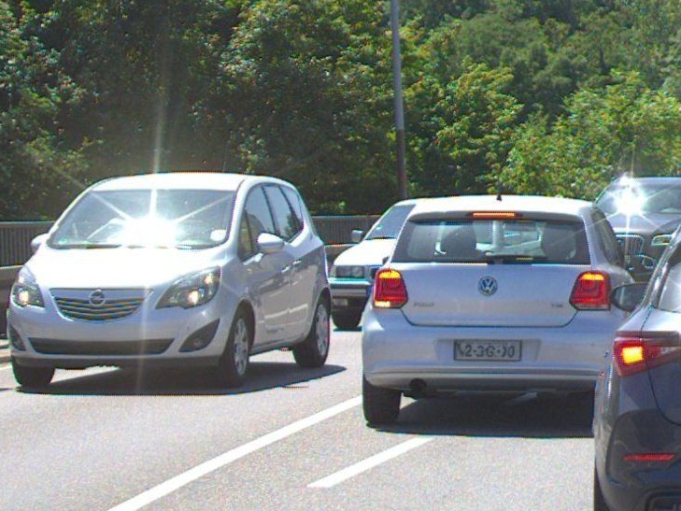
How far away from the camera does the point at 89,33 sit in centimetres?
5282

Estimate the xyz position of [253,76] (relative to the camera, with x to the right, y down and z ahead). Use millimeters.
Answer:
(-1435, -2951, 53133)

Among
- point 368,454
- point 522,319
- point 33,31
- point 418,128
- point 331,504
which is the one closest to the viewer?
point 331,504

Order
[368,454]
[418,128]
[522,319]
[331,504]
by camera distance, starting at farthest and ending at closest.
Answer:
[418,128]
[522,319]
[368,454]
[331,504]

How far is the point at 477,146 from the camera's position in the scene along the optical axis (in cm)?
6594

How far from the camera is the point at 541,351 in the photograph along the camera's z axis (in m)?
19.6

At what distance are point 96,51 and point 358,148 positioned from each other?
4579 mm

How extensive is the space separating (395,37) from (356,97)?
3332mm

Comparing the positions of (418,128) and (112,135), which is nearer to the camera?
(112,135)

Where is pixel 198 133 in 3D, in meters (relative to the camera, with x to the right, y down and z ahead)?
(-2.30, -1.97, 52.26)

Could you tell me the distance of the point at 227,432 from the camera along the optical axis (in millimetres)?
19849

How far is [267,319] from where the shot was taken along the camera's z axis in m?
23.8

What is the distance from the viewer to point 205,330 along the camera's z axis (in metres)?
23.5

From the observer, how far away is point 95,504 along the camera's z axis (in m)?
15.5

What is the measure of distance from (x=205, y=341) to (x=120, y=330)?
0.63 metres

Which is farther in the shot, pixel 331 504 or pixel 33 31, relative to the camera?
pixel 33 31

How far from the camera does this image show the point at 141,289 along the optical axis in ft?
77.1

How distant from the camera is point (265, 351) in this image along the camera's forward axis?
2391 centimetres

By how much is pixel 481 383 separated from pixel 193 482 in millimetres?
3429

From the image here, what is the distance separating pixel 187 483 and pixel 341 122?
117 ft

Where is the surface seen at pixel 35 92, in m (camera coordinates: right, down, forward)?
(-5.28, -2.81, 55.91)

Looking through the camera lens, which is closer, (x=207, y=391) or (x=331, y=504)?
(x=331, y=504)

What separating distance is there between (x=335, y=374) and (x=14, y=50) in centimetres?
2656
